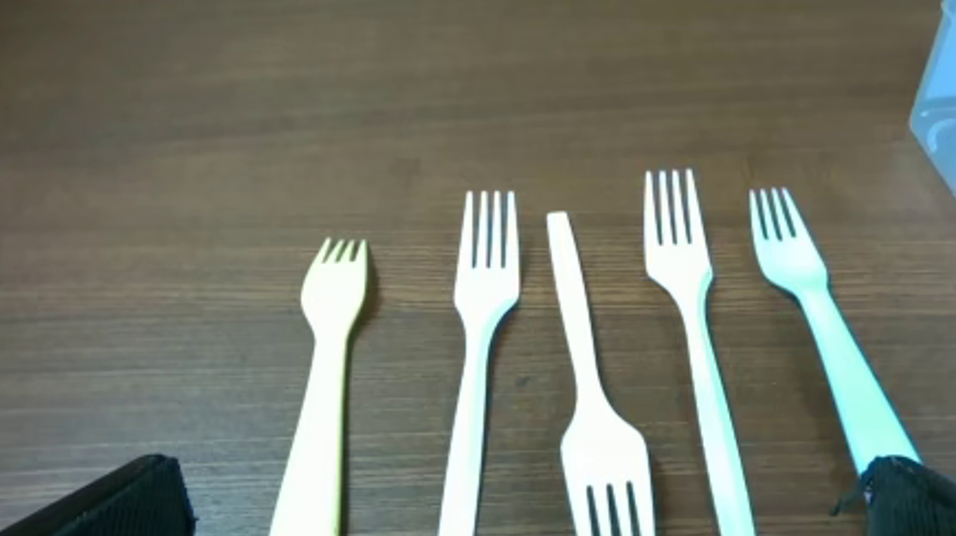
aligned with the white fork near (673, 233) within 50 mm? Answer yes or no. no
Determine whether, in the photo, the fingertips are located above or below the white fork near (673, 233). The fingertips appear below the white fork near (673, 233) in the photo.
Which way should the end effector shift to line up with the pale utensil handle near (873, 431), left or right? Right!
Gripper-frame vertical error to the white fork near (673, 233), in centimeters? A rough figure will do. The up/down move of the end effector in its own frame that lines it up with the white fork near (673, 233) is 6 cm down.
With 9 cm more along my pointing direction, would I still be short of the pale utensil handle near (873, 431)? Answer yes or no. yes
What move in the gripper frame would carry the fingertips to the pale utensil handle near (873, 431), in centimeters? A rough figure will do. Move the gripper 12 cm right, 9 cm down and 11 cm forward.
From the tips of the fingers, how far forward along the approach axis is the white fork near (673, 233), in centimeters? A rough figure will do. I'd say 21 cm.
